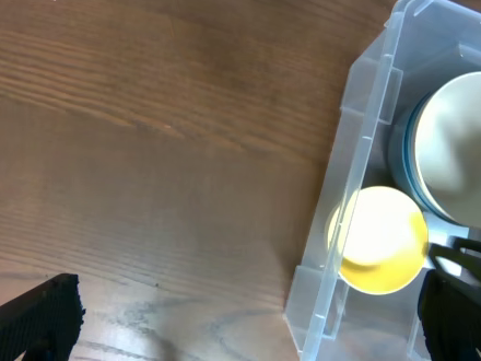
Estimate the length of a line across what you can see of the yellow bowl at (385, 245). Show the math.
Actual span ≈ 12.1 cm
Edges: (373, 293), (394, 189)
Span in the image = √((394 − 373)² + (293 − 189)²) = 106 px
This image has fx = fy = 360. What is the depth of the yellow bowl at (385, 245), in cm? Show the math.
Distance = focal length × actual span / span in the image = 360 × 12.1 / 106 = 41.1 cm
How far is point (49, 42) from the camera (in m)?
0.408
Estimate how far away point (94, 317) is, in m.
0.400
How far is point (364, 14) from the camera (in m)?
0.480
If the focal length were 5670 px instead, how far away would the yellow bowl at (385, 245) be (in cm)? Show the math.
Distance = focal length × actual span / span in the image = 5670 × 12.1 / 106 = 647.2 cm
